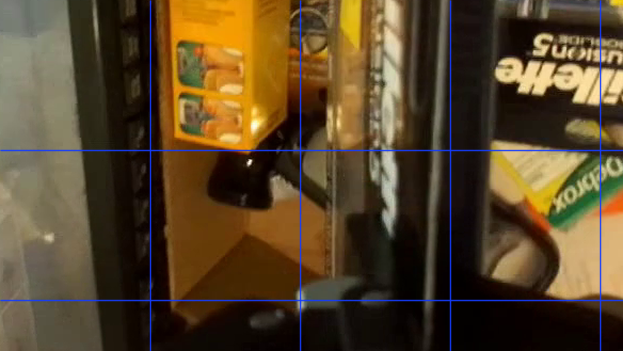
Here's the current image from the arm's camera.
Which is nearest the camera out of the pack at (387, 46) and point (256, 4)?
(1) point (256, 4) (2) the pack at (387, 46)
(2)

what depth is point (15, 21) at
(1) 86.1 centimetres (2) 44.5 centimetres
(2)

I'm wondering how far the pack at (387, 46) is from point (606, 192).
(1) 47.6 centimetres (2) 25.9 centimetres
(2)

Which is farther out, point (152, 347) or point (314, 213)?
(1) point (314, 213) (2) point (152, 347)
(1)

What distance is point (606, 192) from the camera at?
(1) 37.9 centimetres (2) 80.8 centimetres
(1)

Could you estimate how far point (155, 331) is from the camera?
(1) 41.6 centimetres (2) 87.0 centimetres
(1)

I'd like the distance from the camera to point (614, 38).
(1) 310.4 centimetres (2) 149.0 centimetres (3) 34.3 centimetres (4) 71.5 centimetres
(3)

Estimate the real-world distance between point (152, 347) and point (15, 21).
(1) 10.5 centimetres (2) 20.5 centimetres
(2)

